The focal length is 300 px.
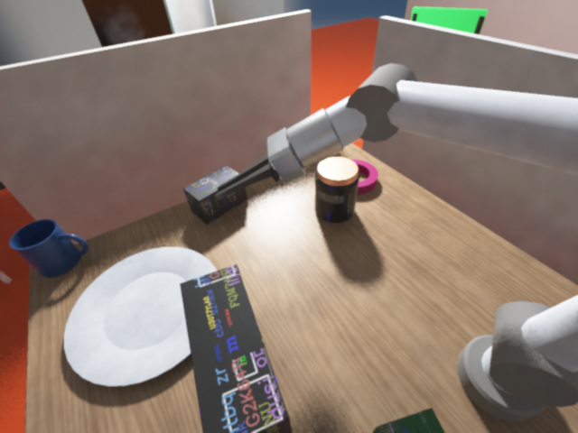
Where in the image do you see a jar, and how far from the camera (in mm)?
[336, 189], 570 mm

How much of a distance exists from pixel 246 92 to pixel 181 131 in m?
0.21

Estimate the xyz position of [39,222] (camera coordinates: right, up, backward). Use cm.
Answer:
(-47.4, -1.1, -56.7)

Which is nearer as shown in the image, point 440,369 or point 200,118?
point 440,369

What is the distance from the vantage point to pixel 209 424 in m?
0.22

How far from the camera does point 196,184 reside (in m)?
0.65

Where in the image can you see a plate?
(134, 317)

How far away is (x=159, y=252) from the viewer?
0.59m

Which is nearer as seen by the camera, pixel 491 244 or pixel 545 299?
pixel 545 299

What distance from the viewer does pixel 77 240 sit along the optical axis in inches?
21.85

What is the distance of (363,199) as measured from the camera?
0.69 metres

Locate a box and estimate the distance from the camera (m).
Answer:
(206,196), 0.615 m

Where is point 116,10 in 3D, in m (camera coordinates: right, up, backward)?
(-0.714, 0.852, -1.233)

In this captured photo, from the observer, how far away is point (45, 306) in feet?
1.73

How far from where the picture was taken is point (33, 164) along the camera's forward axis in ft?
2.23

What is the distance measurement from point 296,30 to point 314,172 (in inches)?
15.95

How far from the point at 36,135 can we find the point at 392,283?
0.80 metres

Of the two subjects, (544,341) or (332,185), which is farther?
(332,185)

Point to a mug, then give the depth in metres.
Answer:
(51, 251), 0.541 metres

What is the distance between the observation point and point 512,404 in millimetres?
358
